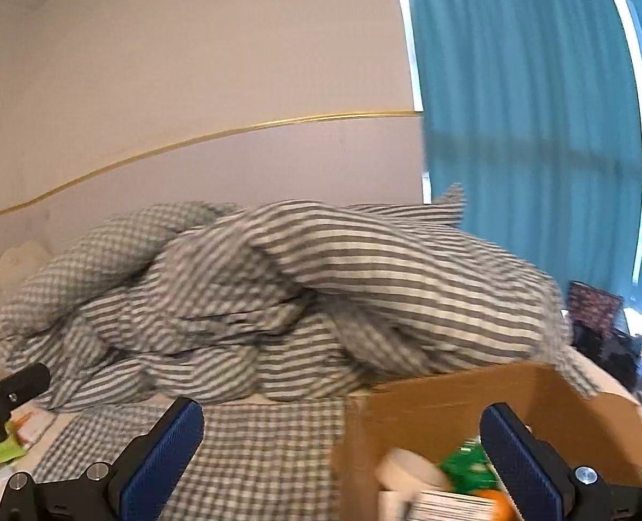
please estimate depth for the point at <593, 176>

136.5 centimeters

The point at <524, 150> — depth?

135.3 centimeters

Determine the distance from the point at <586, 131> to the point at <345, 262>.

179.9 centimeters

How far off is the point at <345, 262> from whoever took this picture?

42.8 centimeters

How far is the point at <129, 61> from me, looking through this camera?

119.2 centimeters

